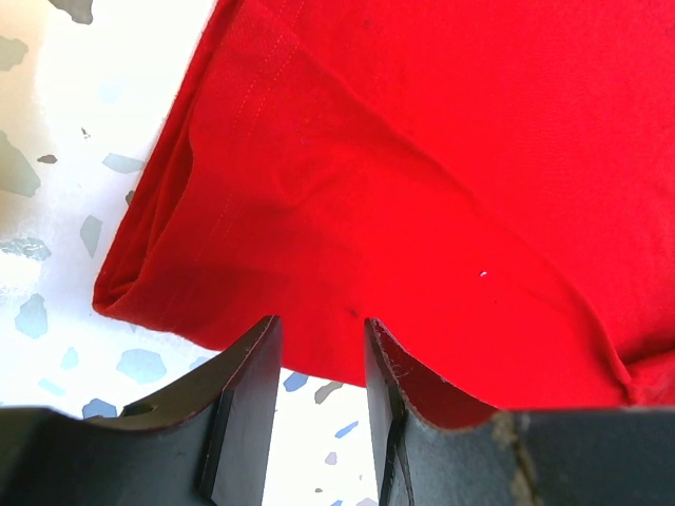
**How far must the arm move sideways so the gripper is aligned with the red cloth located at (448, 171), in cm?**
6.3 cm to the right.

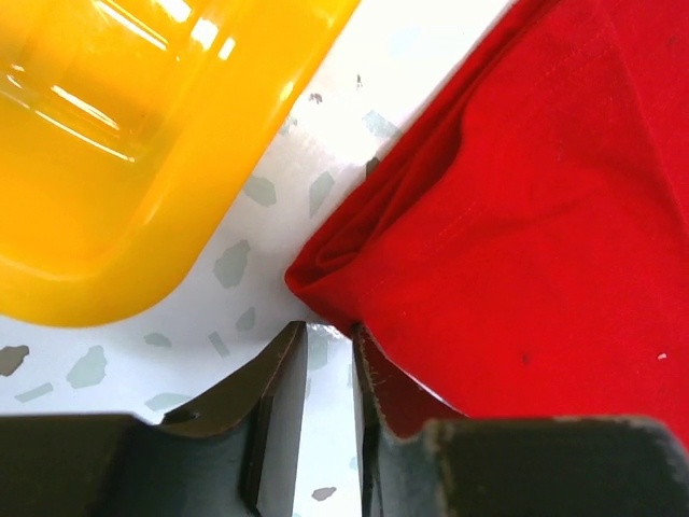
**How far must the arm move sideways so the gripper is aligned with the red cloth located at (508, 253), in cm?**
6.9 cm to the right.

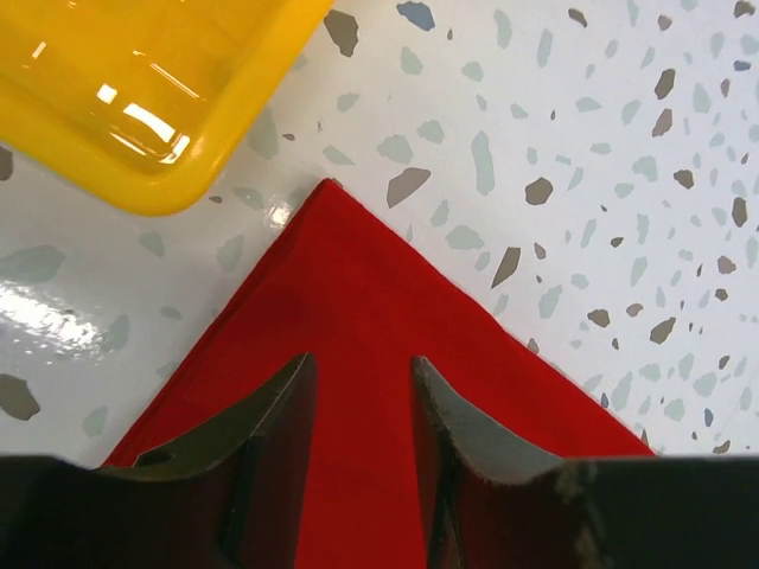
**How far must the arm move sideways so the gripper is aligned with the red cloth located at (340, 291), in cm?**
1.3 cm to the left.

